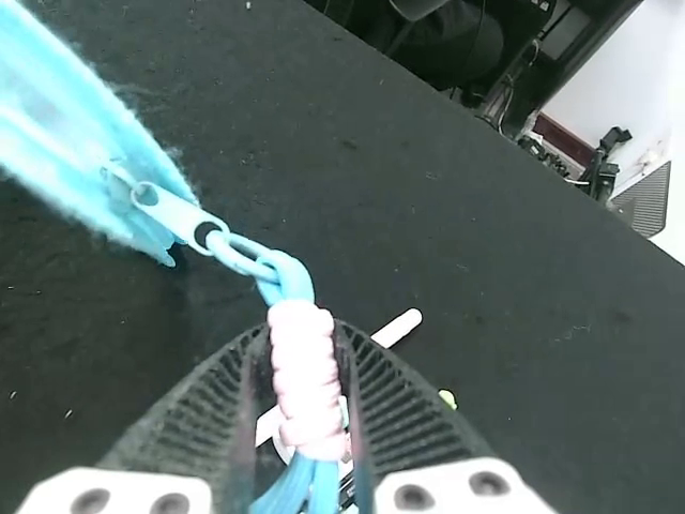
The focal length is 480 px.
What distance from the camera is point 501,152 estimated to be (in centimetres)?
42.9

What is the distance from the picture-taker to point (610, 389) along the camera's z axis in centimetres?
35.3

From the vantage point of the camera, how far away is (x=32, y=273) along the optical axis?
0.265 meters

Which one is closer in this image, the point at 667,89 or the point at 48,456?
the point at 48,456

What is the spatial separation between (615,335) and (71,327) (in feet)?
1.236

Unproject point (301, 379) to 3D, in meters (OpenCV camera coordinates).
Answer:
(-0.008, 0.031, 0.119)

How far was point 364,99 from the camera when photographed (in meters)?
0.405

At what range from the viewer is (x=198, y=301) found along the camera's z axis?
288mm

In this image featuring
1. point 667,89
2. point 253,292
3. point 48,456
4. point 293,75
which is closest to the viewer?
point 48,456

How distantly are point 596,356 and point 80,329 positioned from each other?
347mm

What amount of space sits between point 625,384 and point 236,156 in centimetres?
32.8

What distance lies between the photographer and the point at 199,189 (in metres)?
0.320

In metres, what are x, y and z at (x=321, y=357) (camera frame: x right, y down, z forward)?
(-0.004, 0.026, 0.122)

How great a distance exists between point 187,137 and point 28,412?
19.2 centimetres

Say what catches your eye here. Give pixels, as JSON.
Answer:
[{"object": "pink braided zip pull cord", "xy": [306, 386]}]

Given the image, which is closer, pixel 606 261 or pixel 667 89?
pixel 606 261

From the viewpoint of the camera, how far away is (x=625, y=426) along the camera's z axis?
1.124ft

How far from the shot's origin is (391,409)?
97 millimetres
